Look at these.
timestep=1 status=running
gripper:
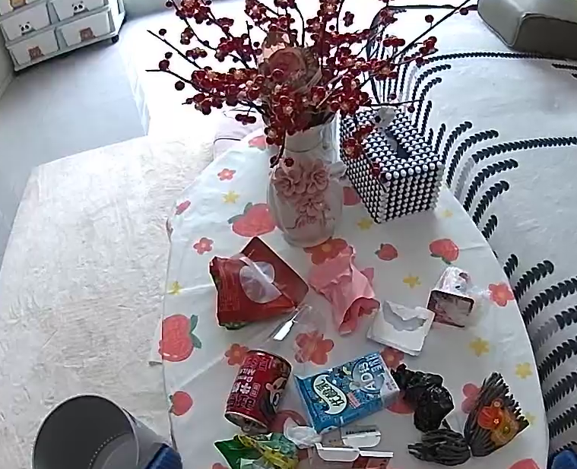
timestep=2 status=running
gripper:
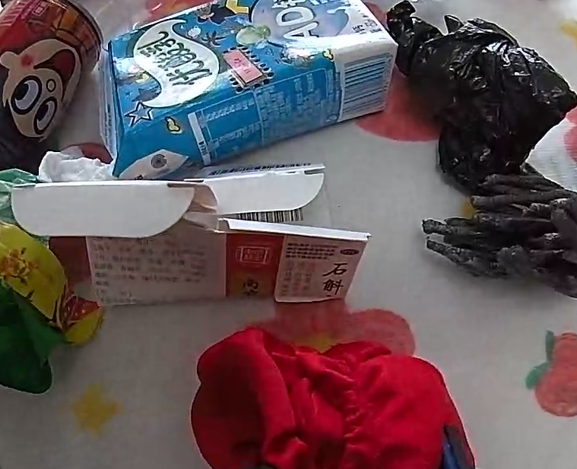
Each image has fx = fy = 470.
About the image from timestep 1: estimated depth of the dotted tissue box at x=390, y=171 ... 71 centimeters
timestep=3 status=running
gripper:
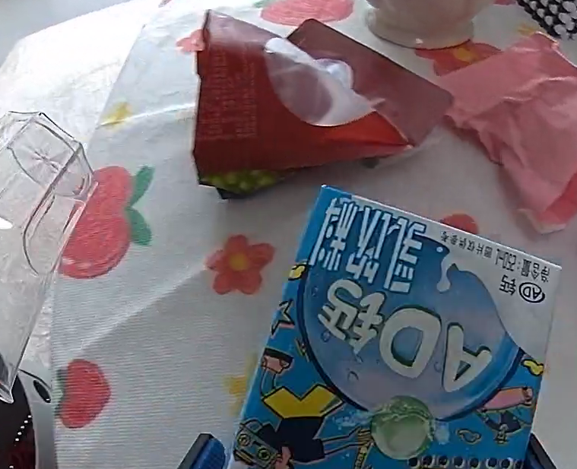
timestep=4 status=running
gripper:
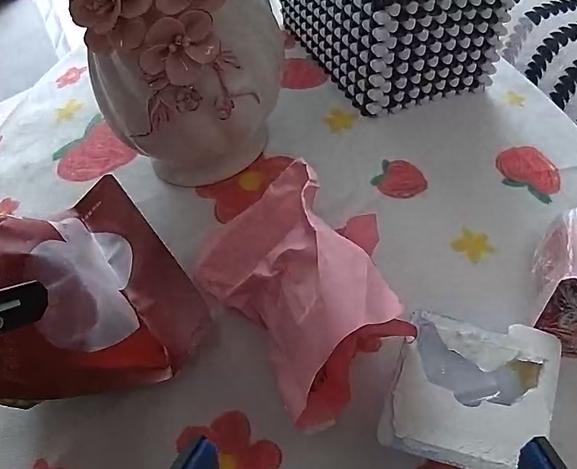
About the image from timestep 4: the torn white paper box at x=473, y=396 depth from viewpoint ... 19 centimeters
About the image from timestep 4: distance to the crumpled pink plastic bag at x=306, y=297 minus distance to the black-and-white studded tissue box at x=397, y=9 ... -8 centimeters
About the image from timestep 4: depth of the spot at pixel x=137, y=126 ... 25 centimeters
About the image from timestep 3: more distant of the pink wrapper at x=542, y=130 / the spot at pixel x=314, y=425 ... The pink wrapper at x=542, y=130
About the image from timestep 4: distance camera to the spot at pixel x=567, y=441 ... 19 centimeters
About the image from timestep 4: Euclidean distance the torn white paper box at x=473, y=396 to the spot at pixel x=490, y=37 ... 26 centimeters
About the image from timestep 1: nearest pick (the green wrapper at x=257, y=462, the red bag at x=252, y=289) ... The green wrapper
